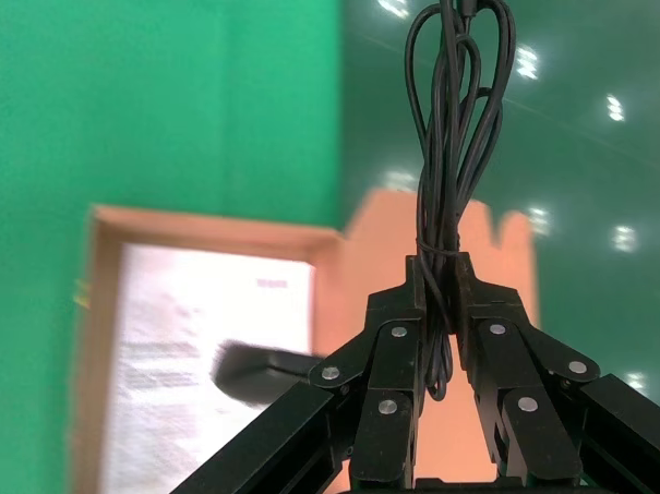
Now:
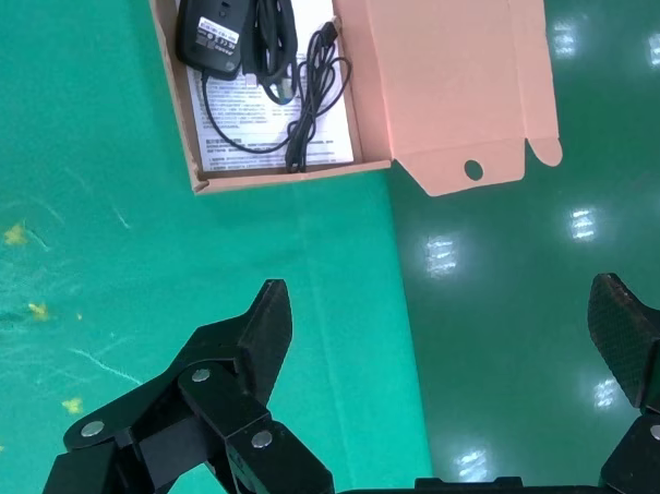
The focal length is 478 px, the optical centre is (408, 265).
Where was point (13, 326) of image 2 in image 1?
out of view
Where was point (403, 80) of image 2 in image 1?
hidden
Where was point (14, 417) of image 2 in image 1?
out of view
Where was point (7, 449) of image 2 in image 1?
out of view
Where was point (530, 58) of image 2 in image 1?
hidden
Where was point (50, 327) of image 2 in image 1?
out of view
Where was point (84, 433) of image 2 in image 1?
on the gripper
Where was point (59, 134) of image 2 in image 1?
out of view
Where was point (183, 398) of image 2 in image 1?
on the gripper
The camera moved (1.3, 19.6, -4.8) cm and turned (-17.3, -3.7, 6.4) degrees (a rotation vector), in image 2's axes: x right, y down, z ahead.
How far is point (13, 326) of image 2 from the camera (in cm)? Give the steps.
Same point in image 1: out of view, so can't triangulate
Depth ~ 35.2 cm
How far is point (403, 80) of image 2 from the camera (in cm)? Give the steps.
Same point in image 1: hidden, so can't triangulate
Depth ~ 46.0 cm
